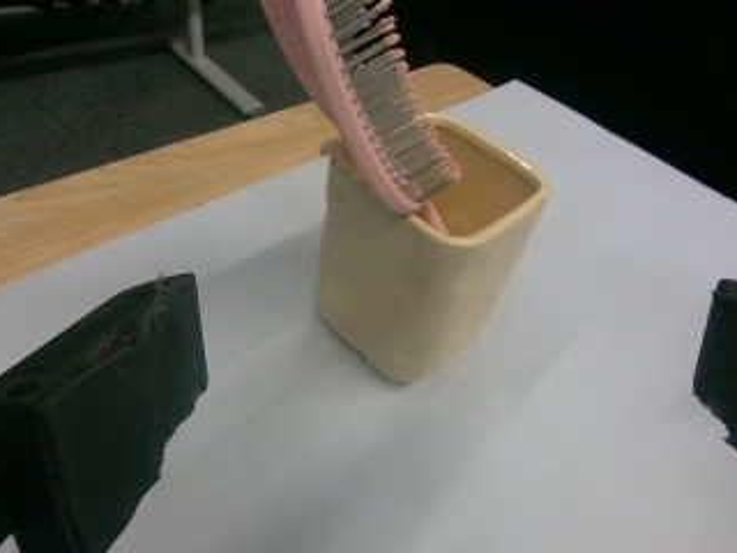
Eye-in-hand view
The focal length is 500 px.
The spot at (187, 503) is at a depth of twenty-two centimetres.
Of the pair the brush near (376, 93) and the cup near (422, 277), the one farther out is the cup.
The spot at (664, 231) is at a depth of forty-one centimetres.
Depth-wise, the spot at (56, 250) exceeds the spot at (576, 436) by six centimetres.
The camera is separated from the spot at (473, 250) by nineteen centimetres.
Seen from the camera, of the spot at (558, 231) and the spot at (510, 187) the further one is the spot at (558, 231).
